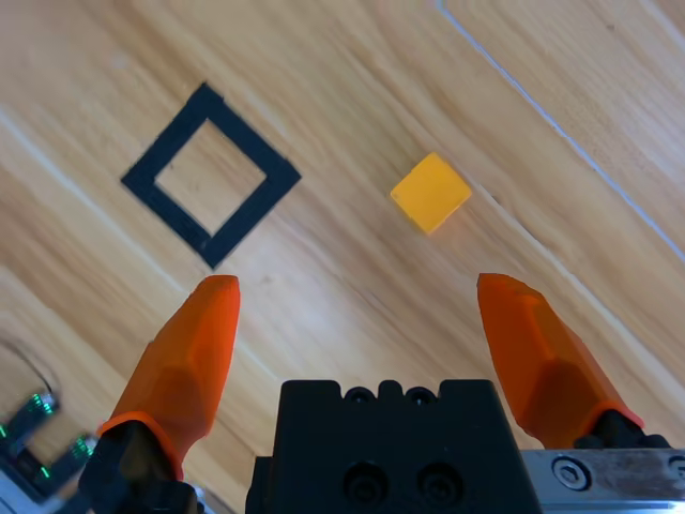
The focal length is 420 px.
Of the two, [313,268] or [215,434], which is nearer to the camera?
[313,268]

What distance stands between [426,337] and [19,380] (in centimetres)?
34.1

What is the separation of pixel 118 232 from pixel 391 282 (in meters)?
0.219

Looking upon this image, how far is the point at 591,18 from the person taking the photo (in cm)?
29.1

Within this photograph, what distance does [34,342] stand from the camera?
345 millimetres

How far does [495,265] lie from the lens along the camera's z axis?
316 mm

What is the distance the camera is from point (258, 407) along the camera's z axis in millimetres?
341

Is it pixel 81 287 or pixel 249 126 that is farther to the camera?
pixel 81 287

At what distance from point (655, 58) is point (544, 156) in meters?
0.099

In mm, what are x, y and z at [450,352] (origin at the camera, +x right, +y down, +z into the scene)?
(84, 68, 327)

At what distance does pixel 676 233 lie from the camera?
0.305 metres

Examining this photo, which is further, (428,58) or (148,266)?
(148,266)

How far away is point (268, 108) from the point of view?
1.025 feet

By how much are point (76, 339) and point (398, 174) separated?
29.3 centimetres

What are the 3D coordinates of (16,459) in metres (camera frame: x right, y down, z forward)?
(-0.271, 0.161, 0.345)

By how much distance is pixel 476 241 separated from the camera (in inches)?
12.40

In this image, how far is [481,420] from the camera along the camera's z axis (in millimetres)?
75
